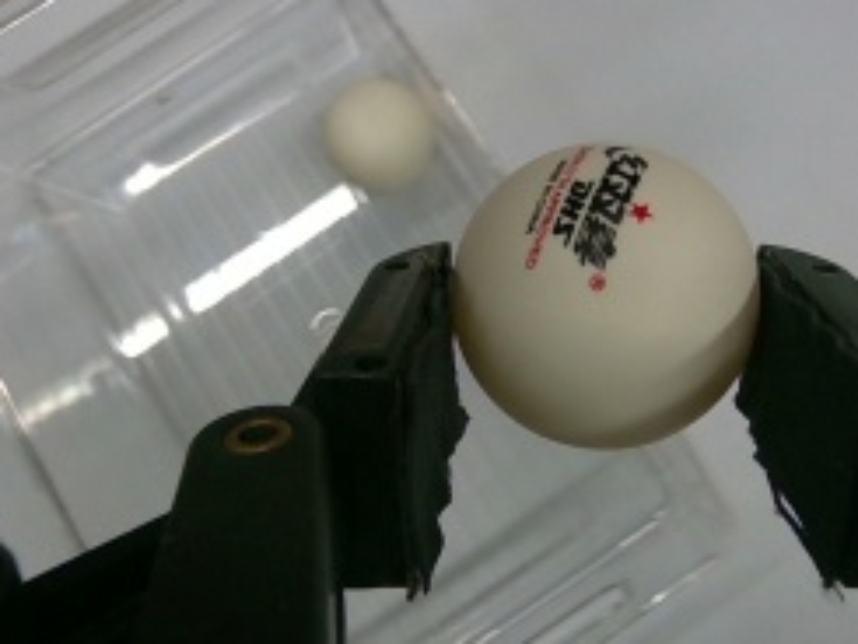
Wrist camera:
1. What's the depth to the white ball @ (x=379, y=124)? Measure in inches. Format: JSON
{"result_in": 10.0}
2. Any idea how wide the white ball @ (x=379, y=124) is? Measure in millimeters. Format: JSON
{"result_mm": 35}
